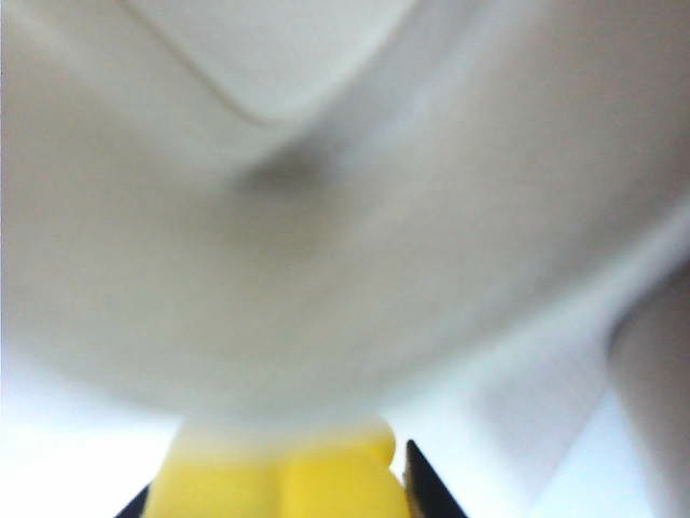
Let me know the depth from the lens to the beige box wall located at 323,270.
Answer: about 101mm
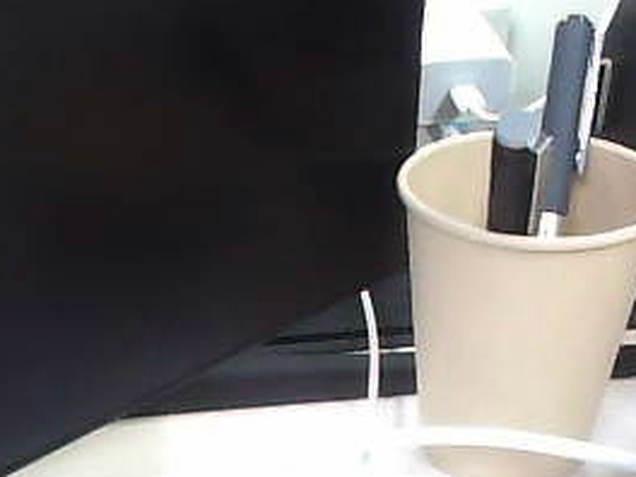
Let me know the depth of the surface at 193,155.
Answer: about 271mm
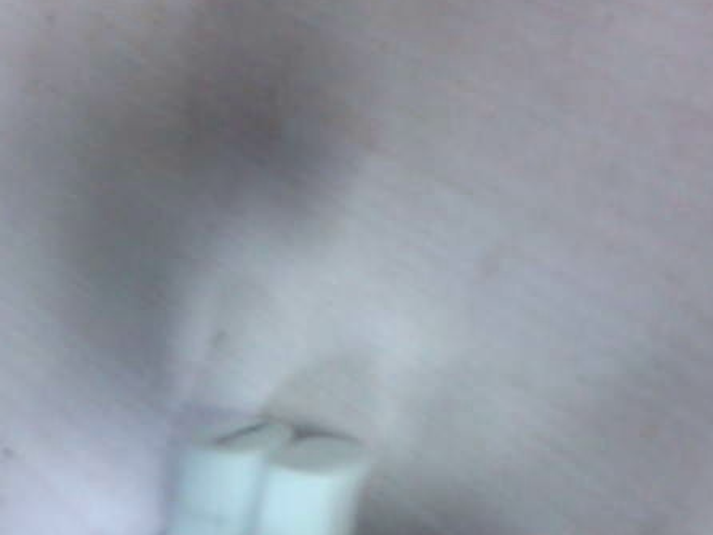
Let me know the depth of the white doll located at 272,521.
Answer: about 96mm
